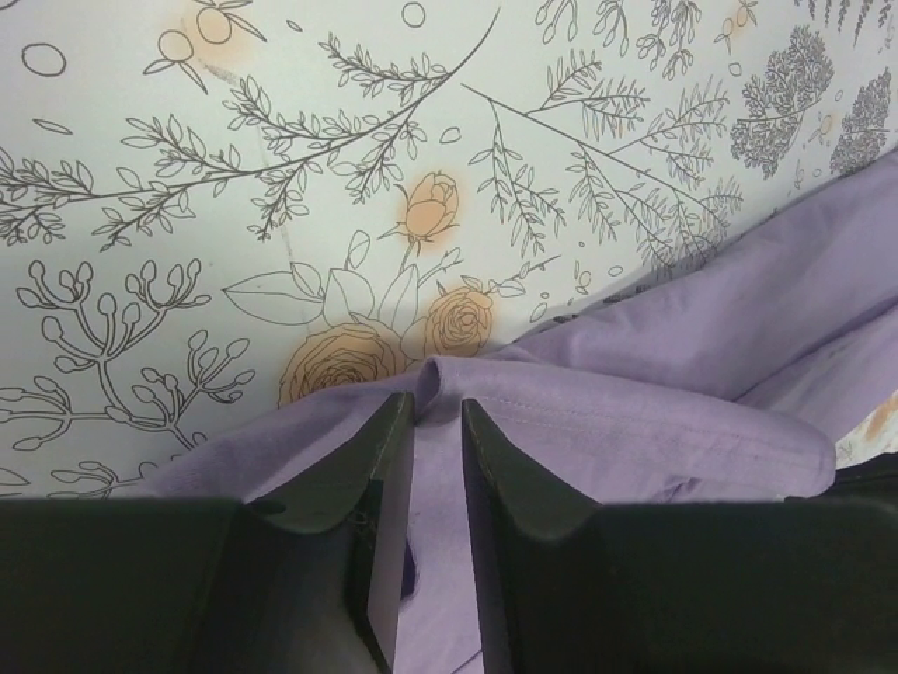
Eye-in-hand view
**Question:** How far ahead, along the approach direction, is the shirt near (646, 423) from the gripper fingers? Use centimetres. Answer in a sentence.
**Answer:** Measured along the approach axis, the fingertips are short of the shirt near (646, 423) by 1.6 centimeters.

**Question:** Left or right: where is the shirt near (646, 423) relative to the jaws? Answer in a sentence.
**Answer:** In the photo, the shirt near (646, 423) is found to the right of the gripper.

